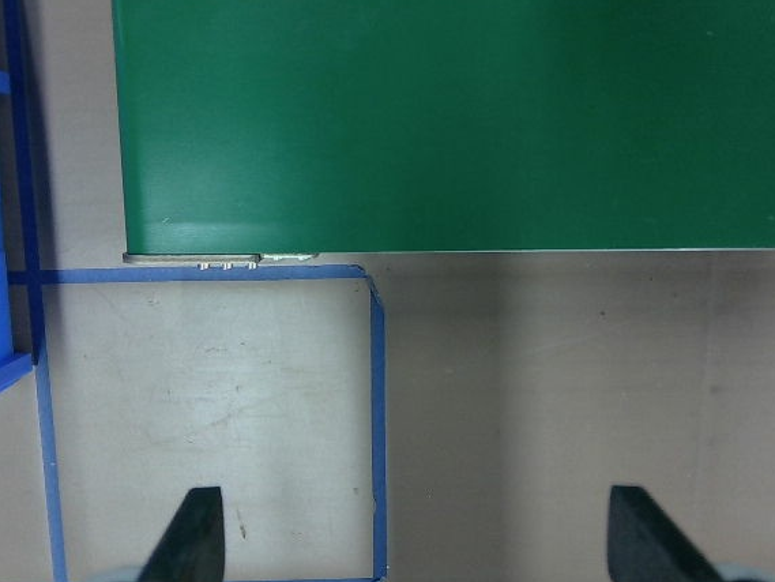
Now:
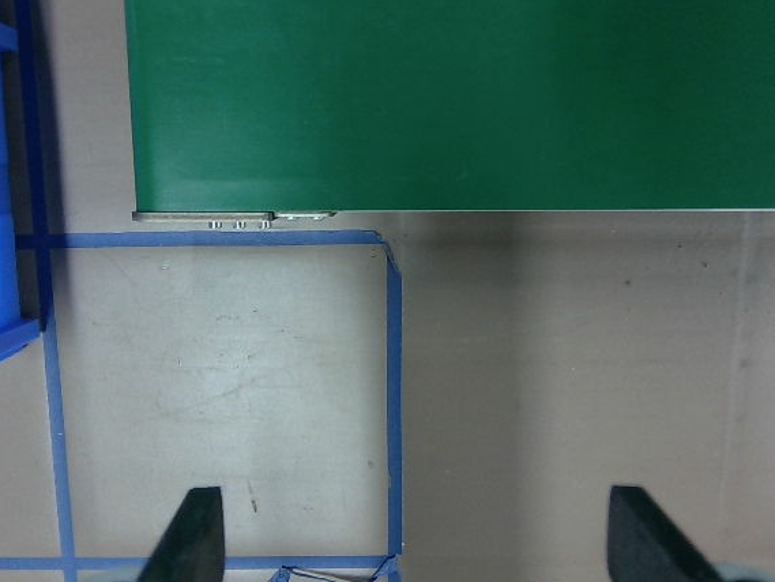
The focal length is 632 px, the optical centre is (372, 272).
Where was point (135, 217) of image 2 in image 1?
[125, 259]
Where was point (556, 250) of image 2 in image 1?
[533, 283]
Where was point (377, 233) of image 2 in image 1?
[361, 268]
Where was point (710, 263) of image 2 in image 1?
[680, 295]
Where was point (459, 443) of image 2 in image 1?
[442, 469]
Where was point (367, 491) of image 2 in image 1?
[352, 516]
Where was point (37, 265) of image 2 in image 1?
[29, 300]
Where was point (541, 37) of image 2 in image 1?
[515, 87]
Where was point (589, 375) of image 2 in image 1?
[565, 402]
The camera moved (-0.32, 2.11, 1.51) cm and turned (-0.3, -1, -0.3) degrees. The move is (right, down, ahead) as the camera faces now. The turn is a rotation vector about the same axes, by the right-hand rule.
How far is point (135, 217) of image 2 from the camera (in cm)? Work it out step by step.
Same point in image 1: (125, 259)
Lens distortion: small
Without the rotation = (125, 259) rotated by (0.3, 1, 0.3) degrees = (138, 255)
Shift in y = 255 - 217 = 38 px
Pixels from centre = 255 - 272 = -17 px
Depth = (focal length * move down - pixels from centre * move ahead) / shift = (632 * 2.11 - (-17) * 1.51) / 38 = (1333.52 - (-25.67)) / 38 = 1359.19 / 38 = 35.8 cm
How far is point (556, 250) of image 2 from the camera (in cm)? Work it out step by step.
Same point in image 1: (533, 283)
Lens distortion: small
Without the rotation = (533, 283) rotated by (0.3, 1, 0.3) degrees = (545, 281)
Shift in y = 281 - 250 = 31 px
Pixels from centre = 281 - 272 = 9 px
Depth = (focal length * move down - pixels from centre * move ahead) / shift = (632 * 2.11 - 9 * 1.51) / 31 = (1333.52 - 13.59) / 31 = 1319.93 / 31 = 42.6 cm
